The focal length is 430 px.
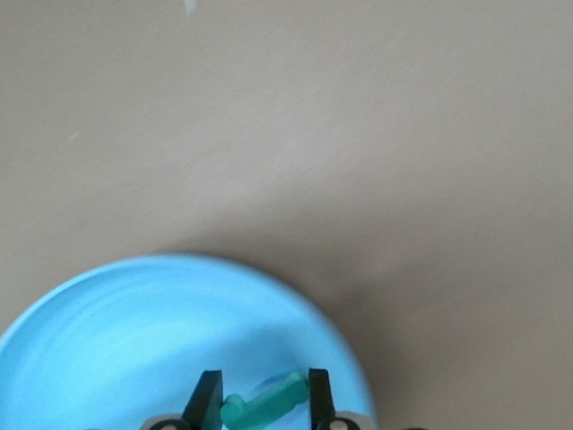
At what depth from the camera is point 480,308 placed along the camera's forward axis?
228 mm

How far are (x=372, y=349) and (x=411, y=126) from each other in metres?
0.12

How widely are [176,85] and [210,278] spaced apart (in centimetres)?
10.0

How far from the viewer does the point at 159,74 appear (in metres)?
0.22

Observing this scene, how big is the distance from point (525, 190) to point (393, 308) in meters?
0.10

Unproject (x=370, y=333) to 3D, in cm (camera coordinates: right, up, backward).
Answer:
(4.5, -6.4, -22.7)

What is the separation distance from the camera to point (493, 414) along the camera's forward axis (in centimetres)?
23.1

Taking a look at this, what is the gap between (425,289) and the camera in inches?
8.94

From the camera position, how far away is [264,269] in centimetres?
22.4

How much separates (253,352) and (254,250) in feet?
0.18

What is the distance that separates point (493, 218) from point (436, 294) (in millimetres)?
51

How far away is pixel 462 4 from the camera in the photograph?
0.727 ft

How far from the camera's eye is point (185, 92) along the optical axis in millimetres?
220

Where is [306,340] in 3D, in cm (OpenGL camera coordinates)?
(1.0, -6.3, -20.9)

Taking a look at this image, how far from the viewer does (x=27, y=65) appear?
217 millimetres

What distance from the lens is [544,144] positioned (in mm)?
226

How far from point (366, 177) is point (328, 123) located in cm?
3.5

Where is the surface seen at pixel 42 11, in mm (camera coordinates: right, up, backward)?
(-122, 102, -216)
